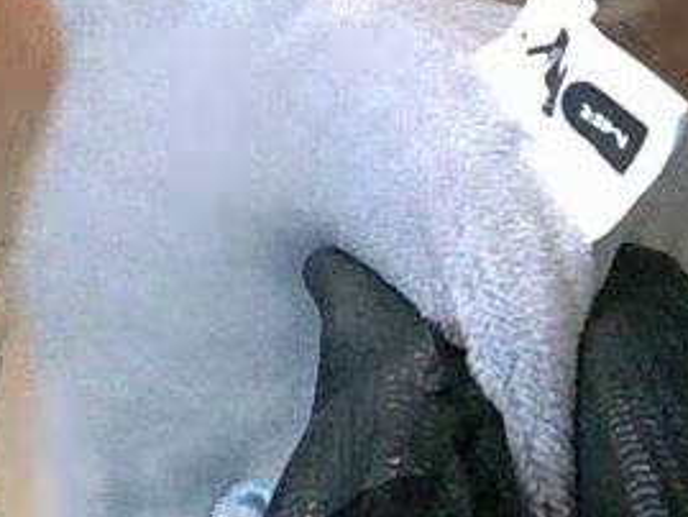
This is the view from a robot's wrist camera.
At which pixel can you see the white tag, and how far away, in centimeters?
(x=581, y=103), 8 cm
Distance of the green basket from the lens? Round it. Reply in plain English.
I can't find the green basket in this picture.
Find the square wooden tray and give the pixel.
I don't see the square wooden tray anywhere in the frame.
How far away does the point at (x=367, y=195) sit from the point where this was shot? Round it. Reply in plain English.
Around 9 cm.
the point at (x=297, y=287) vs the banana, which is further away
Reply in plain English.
This image doesn't seem to have a banana in it.
